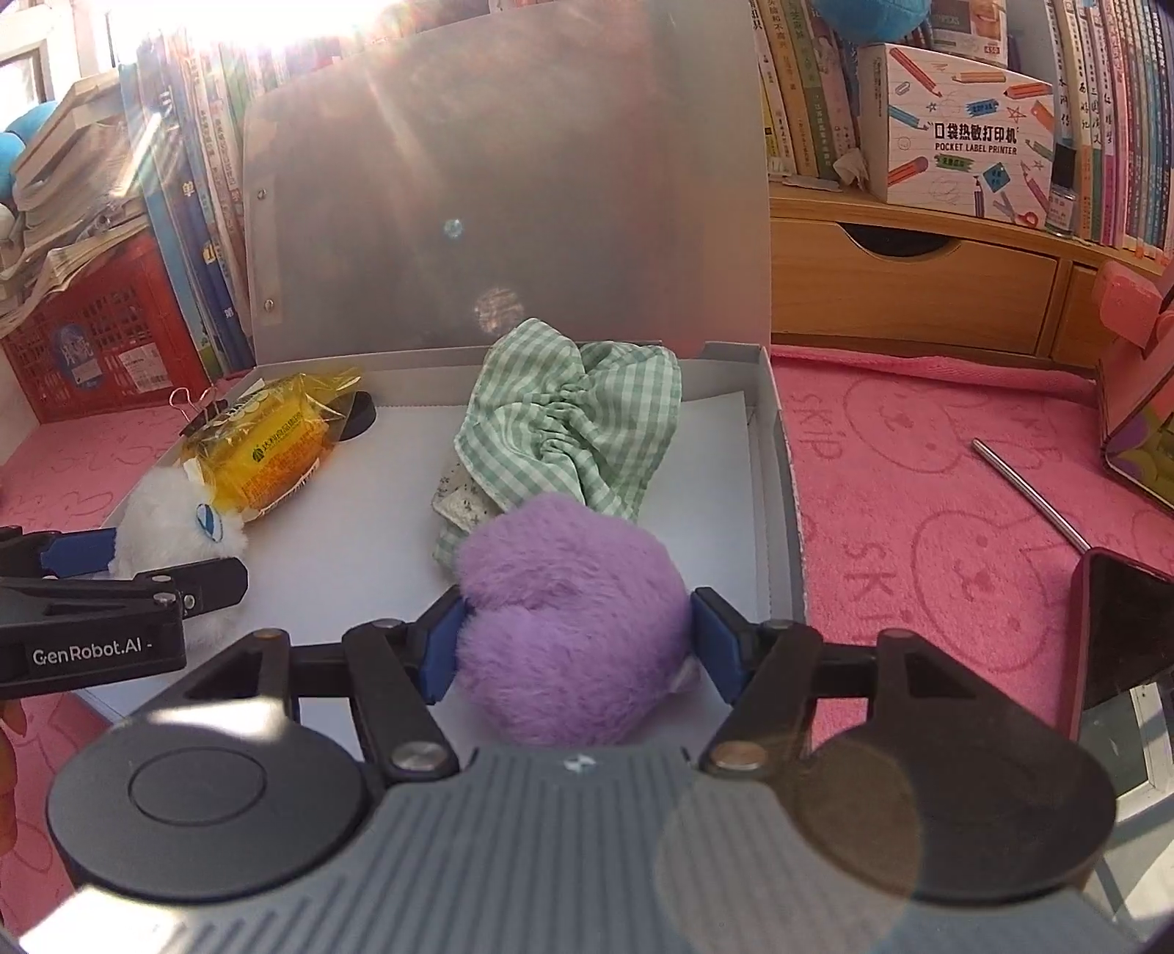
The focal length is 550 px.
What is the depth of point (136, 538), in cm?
16.3
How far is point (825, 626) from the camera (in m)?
0.166
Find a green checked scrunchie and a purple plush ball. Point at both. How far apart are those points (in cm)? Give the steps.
Green checked scrunchie: pixel (573, 426), depth ≈ 19.7 cm
Purple plush ball: pixel (566, 588), depth ≈ 12.8 cm
Gap in the image plane ≈ 4.3 cm
Depth gap = 19.7 - 12.8 = 6.9 cm
Total distance = √(gap in the image plane² + depth gap²) = √(4.3² + 6.9²) = 8.1 cm
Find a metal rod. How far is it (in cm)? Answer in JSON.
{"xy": [1028, 492], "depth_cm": 18.7}
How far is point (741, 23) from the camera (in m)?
0.192
